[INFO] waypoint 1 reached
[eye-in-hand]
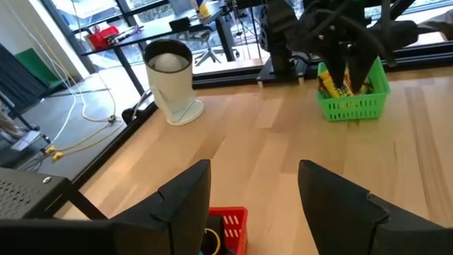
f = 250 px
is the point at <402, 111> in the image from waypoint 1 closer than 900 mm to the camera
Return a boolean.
true
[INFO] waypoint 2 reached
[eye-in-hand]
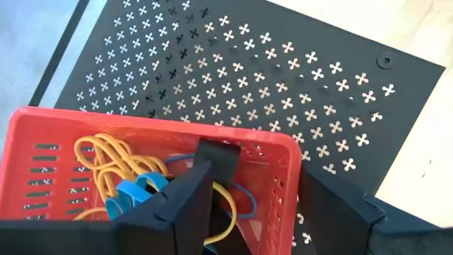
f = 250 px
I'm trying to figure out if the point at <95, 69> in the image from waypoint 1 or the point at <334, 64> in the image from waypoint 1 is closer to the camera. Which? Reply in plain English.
Looking at the point at <95, 69> in the image from waypoint 1 and the point at <334, 64> in the image from waypoint 1, what sits nearer the lens is the point at <334, 64> in the image from waypoint 1.
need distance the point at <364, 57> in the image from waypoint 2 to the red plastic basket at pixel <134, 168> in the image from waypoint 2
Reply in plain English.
The estimated distance from the red plastic basket at pixel <134, 168> in the image from waypoint 2 to the point at <364, 57> in the image from waypoint 2 is 150 mm.
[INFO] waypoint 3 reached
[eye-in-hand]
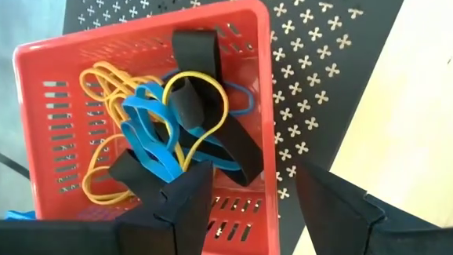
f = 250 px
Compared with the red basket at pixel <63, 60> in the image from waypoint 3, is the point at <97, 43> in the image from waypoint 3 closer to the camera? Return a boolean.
true
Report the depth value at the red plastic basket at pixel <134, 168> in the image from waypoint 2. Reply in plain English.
In camera coordinates, the red plastic basket at pixel <134, 168> in the image from waypoint 2 has a depth of 149 mm.
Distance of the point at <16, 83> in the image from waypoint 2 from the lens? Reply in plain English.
The point at <16, 83> in the image from waypoint 2 has a depth from the camera of 1591 mm.
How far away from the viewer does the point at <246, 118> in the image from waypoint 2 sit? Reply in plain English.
The camera is separated from the point at <246, 118> in the image from waypoint 2 by 163 mm.
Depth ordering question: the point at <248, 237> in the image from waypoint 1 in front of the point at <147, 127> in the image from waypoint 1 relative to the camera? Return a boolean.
true
